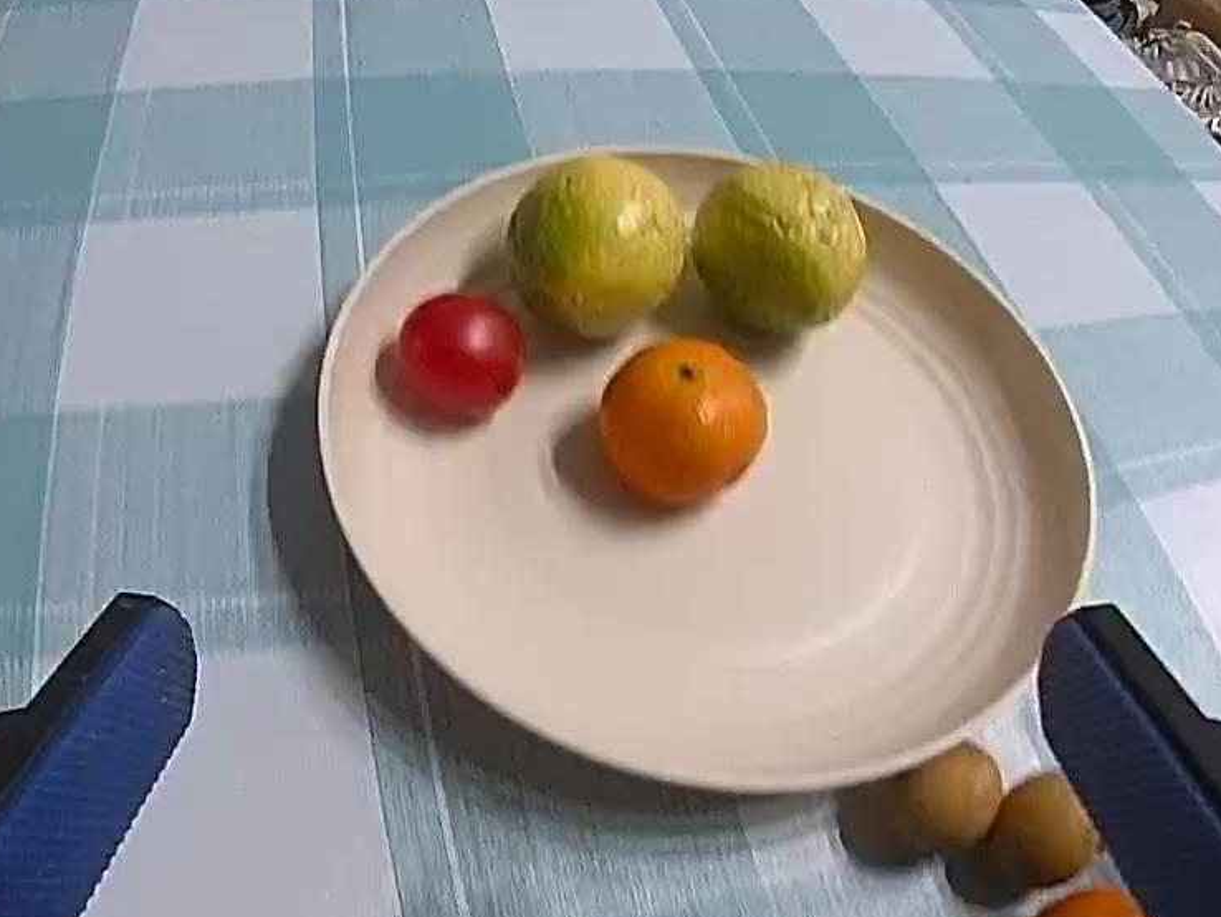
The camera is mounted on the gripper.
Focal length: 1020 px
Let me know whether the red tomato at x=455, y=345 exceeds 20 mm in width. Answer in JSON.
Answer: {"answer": true}
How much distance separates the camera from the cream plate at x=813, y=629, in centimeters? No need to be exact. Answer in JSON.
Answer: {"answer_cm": 23}
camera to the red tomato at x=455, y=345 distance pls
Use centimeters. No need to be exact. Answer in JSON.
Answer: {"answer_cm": 24}
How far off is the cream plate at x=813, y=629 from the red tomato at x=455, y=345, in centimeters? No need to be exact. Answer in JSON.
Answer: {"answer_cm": 11}
